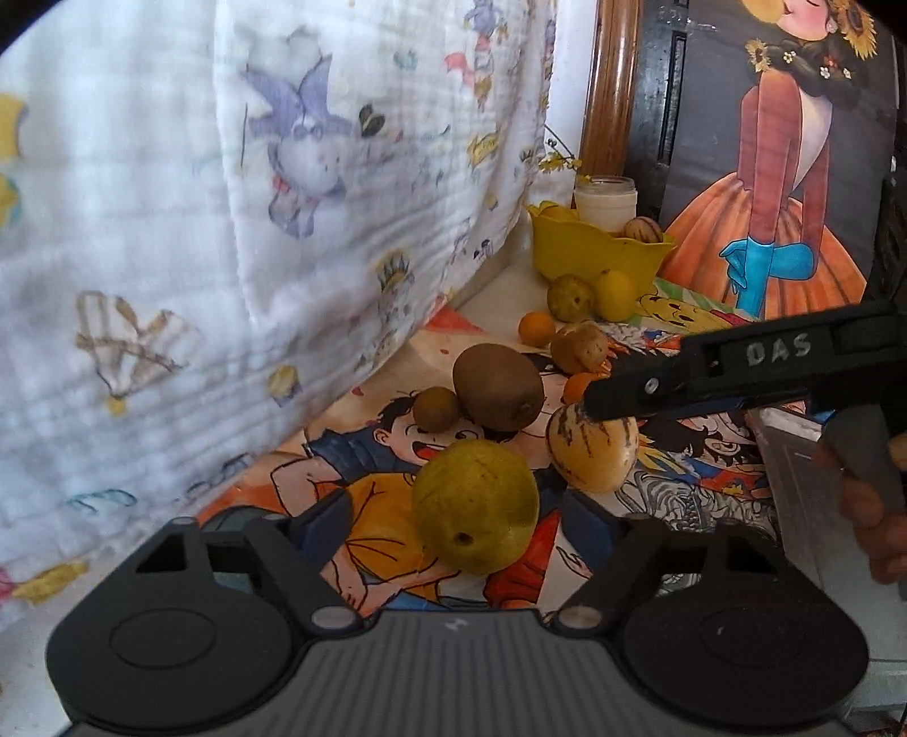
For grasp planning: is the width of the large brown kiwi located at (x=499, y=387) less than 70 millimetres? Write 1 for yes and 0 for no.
1
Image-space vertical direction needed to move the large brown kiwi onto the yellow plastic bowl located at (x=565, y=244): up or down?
up
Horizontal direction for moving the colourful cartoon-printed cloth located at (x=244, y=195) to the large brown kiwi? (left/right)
right
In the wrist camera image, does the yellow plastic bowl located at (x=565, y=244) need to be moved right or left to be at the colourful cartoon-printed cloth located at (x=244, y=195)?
left
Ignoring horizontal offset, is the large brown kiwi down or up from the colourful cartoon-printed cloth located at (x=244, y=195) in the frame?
down
